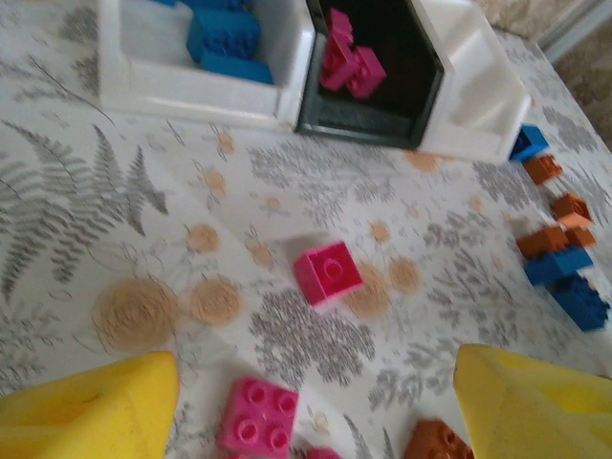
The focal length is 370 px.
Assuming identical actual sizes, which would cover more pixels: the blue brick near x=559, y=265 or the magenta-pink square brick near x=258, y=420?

the magenta-pink square brick

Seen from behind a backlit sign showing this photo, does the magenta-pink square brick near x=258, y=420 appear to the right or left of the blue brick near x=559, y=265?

right

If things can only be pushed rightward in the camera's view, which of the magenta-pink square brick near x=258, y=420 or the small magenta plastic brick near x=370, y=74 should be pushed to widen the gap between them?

the small magenta plastic brick

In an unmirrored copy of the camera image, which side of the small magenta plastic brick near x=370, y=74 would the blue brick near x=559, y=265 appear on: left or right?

right

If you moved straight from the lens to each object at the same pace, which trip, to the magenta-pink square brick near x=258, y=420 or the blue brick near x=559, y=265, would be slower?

the blue brick

